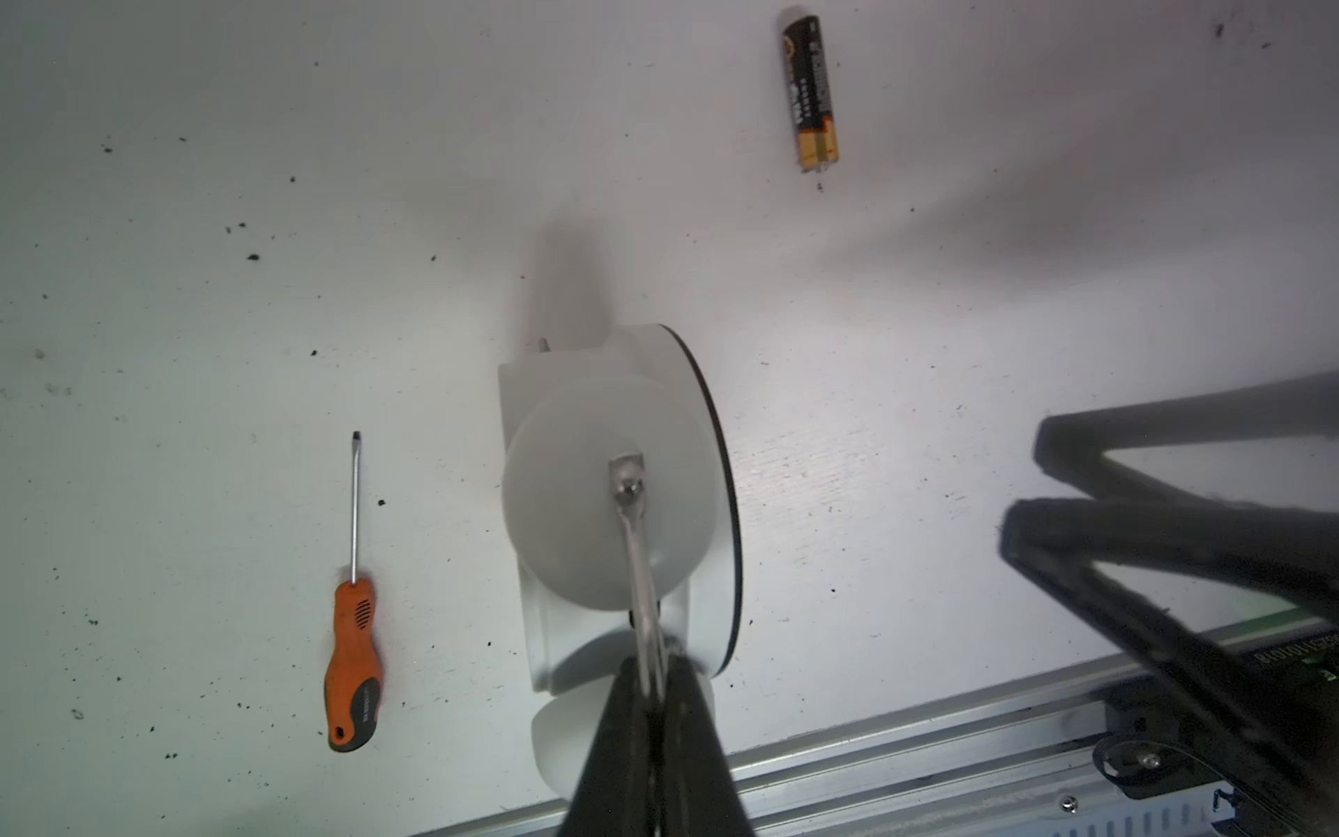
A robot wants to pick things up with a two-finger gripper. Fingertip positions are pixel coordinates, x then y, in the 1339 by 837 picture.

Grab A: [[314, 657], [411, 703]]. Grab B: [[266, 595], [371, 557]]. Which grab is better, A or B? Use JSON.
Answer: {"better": "A", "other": "slips"}

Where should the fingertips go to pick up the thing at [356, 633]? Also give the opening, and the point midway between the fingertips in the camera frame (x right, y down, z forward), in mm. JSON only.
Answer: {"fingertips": [[321, 654], [400, 654]], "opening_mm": 42, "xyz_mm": [-159, 120, 248]}

